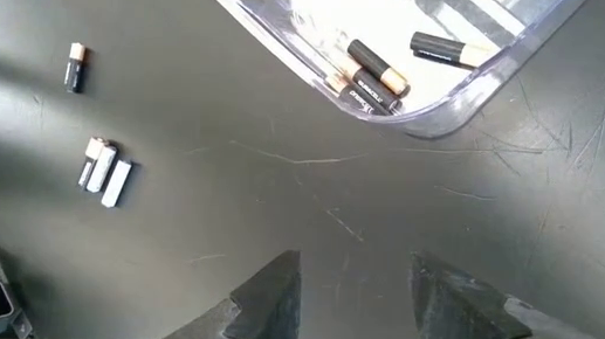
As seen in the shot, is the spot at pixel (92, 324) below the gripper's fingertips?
Yes
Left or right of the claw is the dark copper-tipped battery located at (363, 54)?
Right
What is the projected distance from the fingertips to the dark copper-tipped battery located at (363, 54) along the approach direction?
Roughly 6.0 in
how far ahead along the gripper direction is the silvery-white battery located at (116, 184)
Roughly 8.2 in
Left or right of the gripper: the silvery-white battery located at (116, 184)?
Left
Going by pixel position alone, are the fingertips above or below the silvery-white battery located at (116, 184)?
Below
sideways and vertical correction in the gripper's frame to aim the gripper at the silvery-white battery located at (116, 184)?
Left 7.0 in; down 1.7 in
